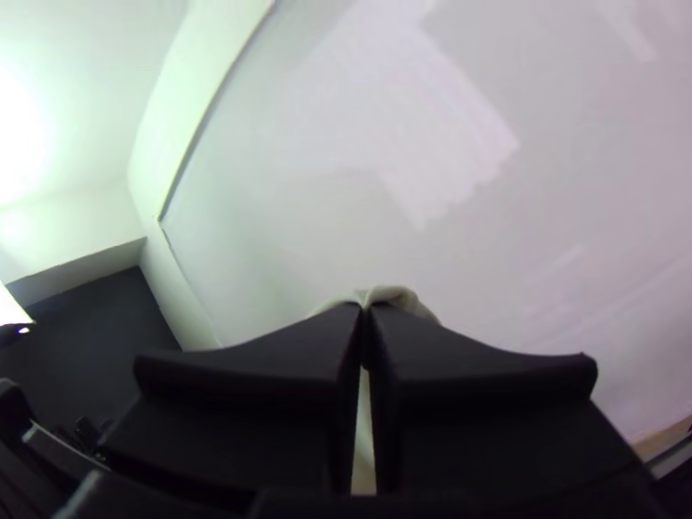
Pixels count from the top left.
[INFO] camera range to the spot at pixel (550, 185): 45.6 cm
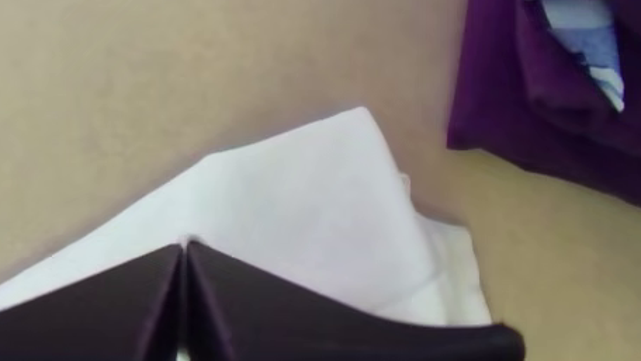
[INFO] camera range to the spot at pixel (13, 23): 19.9 cm
